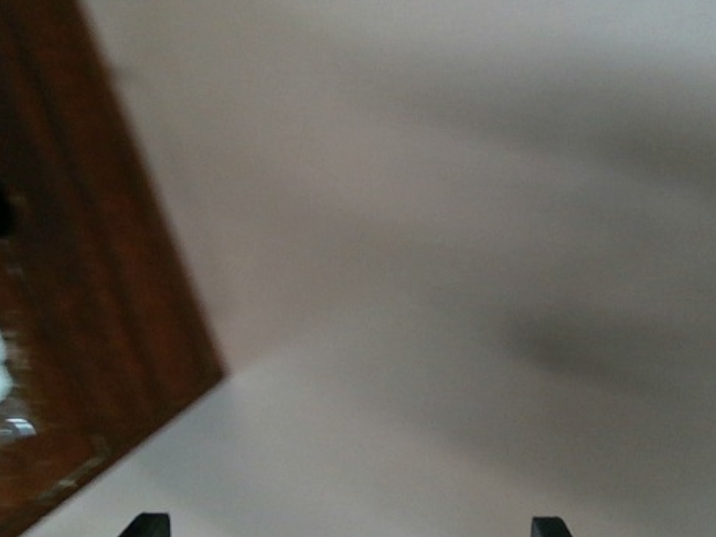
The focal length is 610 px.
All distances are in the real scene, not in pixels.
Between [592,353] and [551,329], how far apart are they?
0.026 metres

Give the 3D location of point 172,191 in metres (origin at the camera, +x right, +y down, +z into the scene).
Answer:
(-0.130, -0.054, 0.439)

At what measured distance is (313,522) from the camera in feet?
1.713

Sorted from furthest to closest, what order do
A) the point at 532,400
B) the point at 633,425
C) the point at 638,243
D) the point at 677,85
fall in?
the point at 532,400 > the point at 633,425 > the point at 638,243 > the point at 677,85

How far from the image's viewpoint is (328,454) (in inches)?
18.71

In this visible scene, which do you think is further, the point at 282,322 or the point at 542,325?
the point at 282,322

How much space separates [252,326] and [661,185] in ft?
0.965

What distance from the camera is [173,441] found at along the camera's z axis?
572 mm

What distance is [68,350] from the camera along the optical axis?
0.380m

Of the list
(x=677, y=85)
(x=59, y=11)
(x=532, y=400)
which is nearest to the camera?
(x=677, y=85)

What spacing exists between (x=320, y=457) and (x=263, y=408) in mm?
60

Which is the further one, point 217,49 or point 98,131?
point 98,131

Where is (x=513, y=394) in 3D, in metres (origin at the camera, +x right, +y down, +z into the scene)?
(0.096, 0.078, 0.368)

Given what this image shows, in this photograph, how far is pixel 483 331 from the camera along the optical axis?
0.361 metres

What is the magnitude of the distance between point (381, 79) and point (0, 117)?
0.219m

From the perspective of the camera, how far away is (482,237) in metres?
0.337

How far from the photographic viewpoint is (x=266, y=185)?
0.395 metres

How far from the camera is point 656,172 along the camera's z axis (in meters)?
0.279

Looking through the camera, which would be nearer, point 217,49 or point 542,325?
point 542,325

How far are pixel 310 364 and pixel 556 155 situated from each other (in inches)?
9.16

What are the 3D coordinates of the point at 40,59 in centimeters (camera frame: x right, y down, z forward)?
(-19.3, -12.7, 38.7)

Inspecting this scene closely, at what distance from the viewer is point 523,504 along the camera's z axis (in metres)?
0.400

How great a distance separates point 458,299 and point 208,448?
30.7 cm
